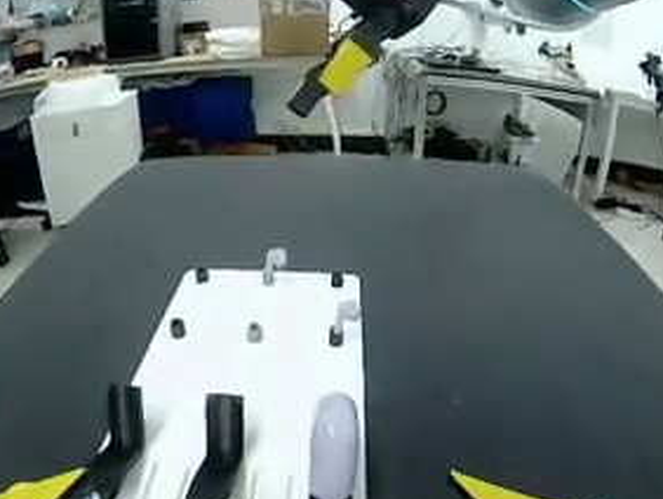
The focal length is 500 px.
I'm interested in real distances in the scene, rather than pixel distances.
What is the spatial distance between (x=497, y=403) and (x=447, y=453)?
62mm

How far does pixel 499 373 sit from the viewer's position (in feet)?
1.154

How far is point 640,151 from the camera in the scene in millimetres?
3083

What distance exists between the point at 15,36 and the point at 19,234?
5.448 feet

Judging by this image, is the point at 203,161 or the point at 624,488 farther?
the point at 203,161

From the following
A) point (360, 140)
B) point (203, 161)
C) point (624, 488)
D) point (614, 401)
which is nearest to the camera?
point (624, 488)

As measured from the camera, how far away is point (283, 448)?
273mm

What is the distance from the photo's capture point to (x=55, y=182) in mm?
2108

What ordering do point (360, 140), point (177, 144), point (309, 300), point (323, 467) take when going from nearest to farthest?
point (323, 467), point (309, 300), point (177, 144), point (360, 140)

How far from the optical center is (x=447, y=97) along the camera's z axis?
3.011 metres

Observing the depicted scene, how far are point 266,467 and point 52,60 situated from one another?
3434 mm

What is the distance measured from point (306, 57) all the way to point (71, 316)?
222.6 cm

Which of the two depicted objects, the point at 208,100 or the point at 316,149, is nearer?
the point at 208,100

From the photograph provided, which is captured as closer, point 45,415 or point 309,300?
point 45,415

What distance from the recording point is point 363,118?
10.204 ft

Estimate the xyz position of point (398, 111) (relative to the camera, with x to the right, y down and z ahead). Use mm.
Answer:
(383, -771, 2698)

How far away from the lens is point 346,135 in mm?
3177

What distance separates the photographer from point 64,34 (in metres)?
2.799

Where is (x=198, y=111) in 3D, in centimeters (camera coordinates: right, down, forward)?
(-75.6, -81.6, 275.6)

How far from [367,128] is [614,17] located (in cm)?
188.7

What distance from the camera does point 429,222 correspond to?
583 millimetres

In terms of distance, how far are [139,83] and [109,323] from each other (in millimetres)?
2634

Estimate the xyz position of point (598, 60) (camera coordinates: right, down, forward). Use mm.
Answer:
(1519, -1085, 2369)
